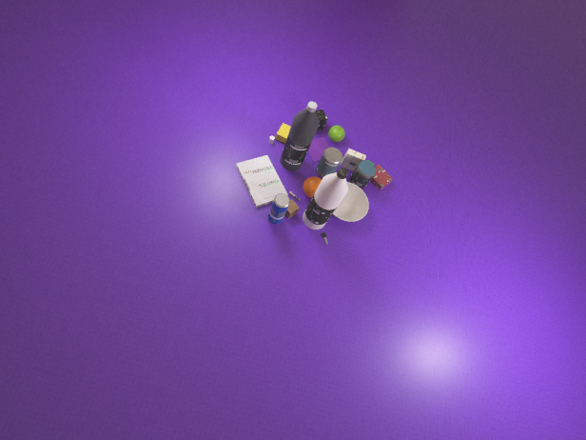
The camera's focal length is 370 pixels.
Query: I want to know how far the bottle at (300,138) is from the camera. [metres] Digits only.
Result: 1.25
Query: Say the depth of the can at (329,161). [metres] Digits only.
Result: 1.34
Query: Which lies at the greater depth: the box at (352,159) or the surface at (313,123)?
Result: box at (352,159)
